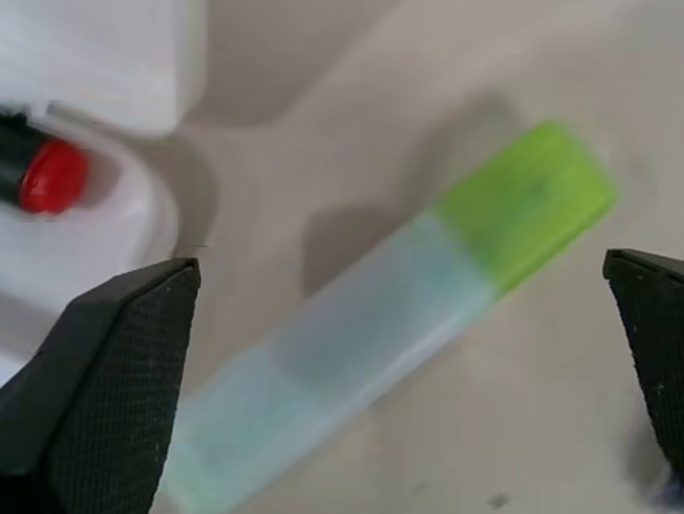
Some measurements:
> Find the distance between the point at [16, 137] and the camera.
5.2 inches
> Distance of the point at [474, 154] from the lens?
5.8 inches
> What is the distance between the point at [175, 158] and the point at [312, 355], measured point to point?
2.3 inches
> distance camera the point at [279, 419]
5.0 inches
> Between the point at [267, 430] and the point at [126, 154], what's the distance?
2.9 inches
